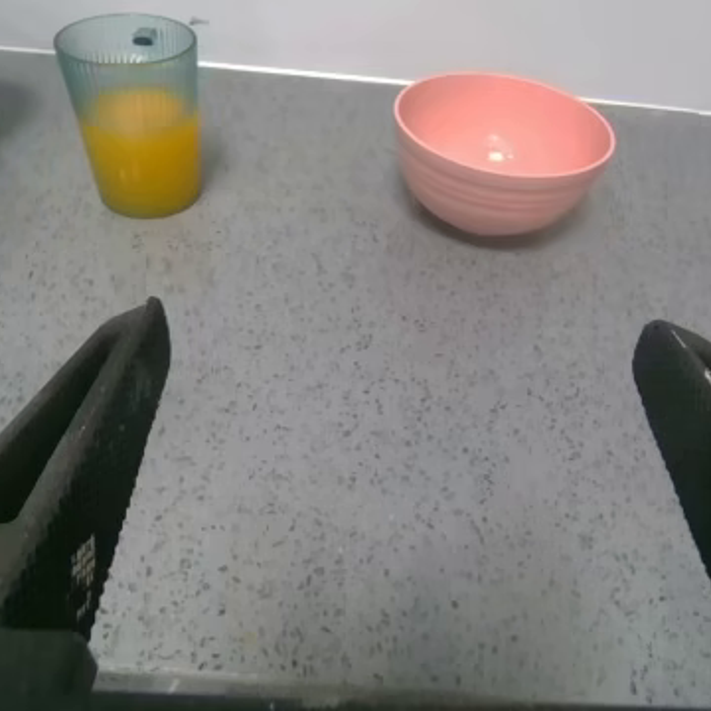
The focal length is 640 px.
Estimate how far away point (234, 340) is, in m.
0.388
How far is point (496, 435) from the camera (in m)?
0.349
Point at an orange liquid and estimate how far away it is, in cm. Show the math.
Pixel: (139, 129)
Edges: (140, 89), (140, 216)
Span in the image = 216 - 89 = 127 px
Real span: about 9.0 cm
Depth = focal length * real span / span in the image = 640 * 9.0 / 127 = 45.4 cm
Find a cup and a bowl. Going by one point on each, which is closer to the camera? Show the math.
Cup: at (157, 66), depth: about 39.4 cm
Bowl: at (506, 145), depth: about 50.9 cm
Compare the depths: 39.4 < 50.9
Answer: cup
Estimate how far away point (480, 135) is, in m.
0.510
